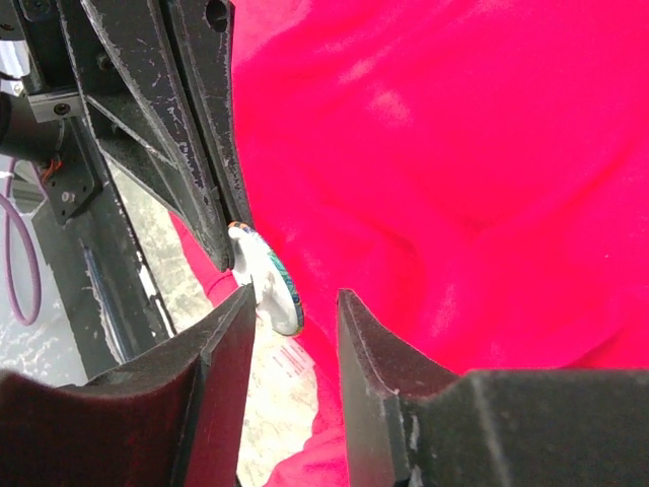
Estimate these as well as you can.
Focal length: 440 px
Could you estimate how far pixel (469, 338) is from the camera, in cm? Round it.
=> Roughly 24 centimetres.
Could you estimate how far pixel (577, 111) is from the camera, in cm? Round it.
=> Roughly 25 centimetres.
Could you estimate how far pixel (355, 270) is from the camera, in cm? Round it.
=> Roughly 28 centimetres.
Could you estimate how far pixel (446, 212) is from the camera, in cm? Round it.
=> Roughly 28 centimetres.
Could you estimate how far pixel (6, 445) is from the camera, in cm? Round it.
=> Roughly 3 centimetres.
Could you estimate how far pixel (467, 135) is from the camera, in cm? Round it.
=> Roughly 28 centimetres.
